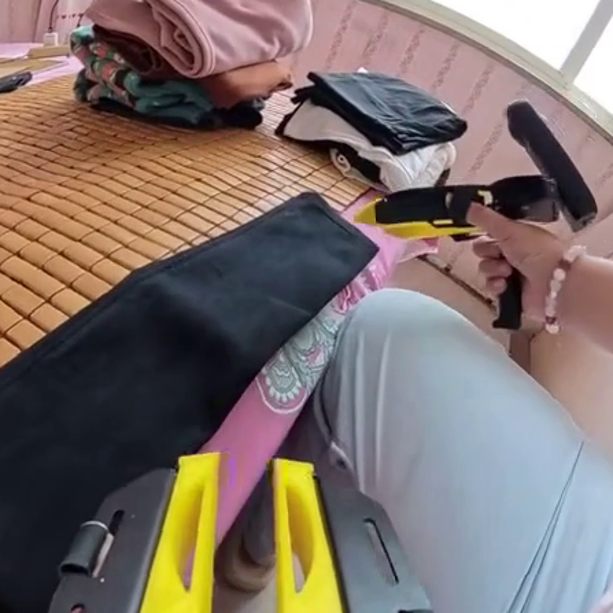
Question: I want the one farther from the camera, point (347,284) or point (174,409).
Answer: point (347,284)

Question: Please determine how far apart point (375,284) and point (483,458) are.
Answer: 318 mm

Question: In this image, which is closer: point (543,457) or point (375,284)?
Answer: point (543,457)

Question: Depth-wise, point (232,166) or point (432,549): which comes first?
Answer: point (432,549)

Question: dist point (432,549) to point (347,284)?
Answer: 287 mm

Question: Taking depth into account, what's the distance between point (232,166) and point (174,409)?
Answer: 433 mm

